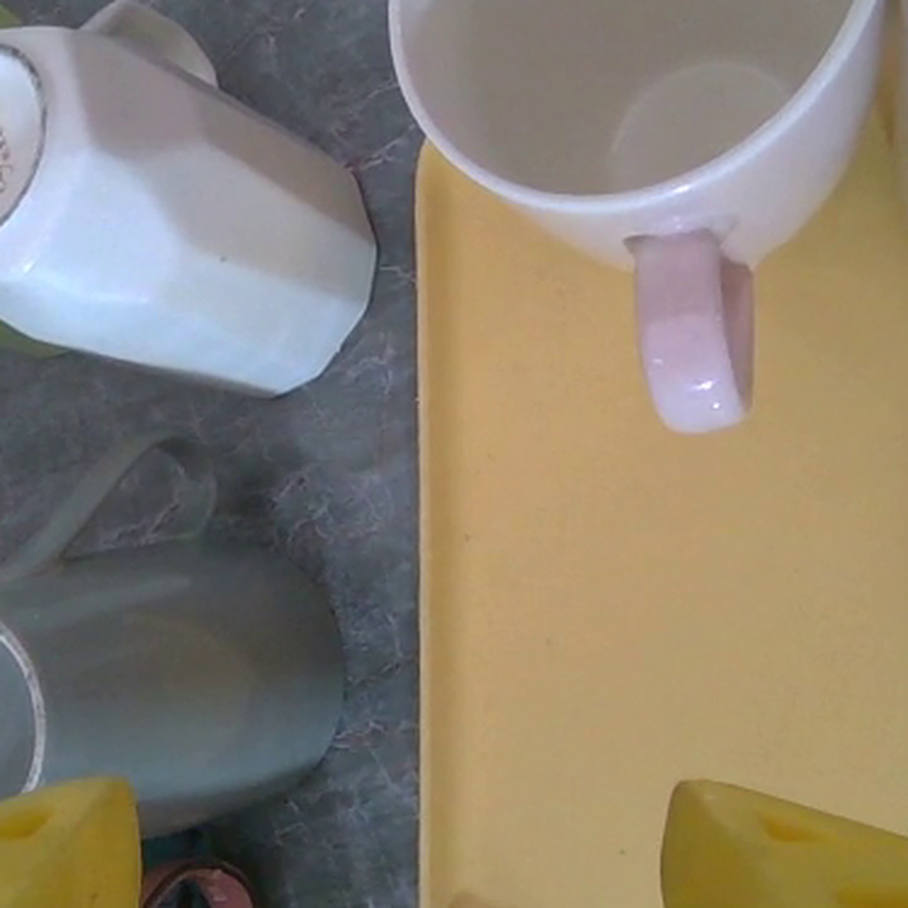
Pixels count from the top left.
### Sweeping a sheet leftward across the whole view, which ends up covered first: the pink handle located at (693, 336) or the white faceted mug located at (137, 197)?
the pink handle

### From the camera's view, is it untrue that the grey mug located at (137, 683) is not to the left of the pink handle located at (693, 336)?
yes

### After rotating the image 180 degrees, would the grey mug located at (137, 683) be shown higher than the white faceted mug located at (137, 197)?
yes

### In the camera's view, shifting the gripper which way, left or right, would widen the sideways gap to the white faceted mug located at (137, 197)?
right

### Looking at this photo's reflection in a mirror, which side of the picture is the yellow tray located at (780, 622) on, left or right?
left

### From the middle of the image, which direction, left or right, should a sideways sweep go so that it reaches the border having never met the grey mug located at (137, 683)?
right

